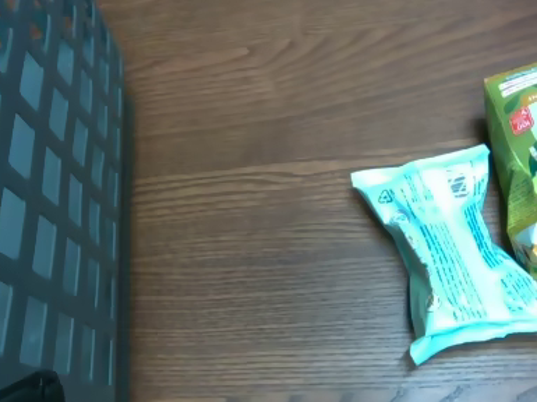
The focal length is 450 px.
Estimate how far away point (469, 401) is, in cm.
25.3
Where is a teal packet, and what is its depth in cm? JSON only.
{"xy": [479, 302], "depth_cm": 23.8}
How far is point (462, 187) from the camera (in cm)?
27.6
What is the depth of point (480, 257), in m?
0.252
